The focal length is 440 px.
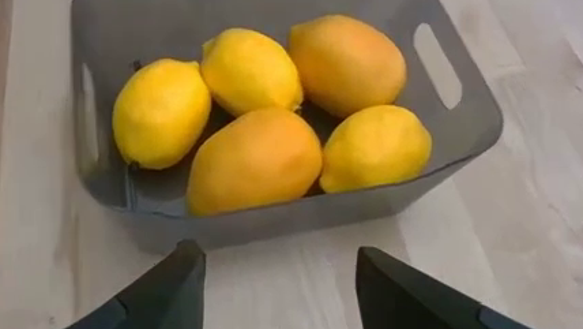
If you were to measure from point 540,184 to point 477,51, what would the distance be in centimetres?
11.5

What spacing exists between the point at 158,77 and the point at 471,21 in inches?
10.35

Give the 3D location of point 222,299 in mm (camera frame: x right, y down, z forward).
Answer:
(-38, 74, 235)

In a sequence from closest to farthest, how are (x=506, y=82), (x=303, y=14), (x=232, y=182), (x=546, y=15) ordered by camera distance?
(x=232, y=182) → (x=303, y=14) → (x=506, y=82) → (x=546, y=15)

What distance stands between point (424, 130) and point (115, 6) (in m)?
0.186

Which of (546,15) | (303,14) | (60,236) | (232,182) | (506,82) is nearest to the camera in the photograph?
(232,182)

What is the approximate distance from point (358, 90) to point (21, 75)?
227 mm

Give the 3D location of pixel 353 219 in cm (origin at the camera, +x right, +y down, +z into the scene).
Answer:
(3.5, 3.2, 25.9)

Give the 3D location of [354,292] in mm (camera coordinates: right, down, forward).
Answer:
(35, 72, 248)

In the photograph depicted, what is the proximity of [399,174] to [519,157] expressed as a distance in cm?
12.1

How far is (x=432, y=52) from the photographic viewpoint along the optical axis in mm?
267

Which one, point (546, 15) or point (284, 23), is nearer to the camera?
point (284, 23)

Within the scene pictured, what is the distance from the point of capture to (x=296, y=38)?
277 millimetres

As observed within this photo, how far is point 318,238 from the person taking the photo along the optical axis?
261 mm

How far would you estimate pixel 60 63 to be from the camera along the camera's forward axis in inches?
11.70

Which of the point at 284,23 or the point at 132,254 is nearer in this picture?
the point at 132,254

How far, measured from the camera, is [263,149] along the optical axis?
8.63 inches

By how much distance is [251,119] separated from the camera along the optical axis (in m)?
0.230

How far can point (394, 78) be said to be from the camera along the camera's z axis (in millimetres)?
265

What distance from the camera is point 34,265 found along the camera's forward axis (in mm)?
228

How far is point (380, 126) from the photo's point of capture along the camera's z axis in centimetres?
24.0

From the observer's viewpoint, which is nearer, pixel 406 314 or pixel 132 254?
pixel 406 314

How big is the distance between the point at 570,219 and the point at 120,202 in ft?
0.907
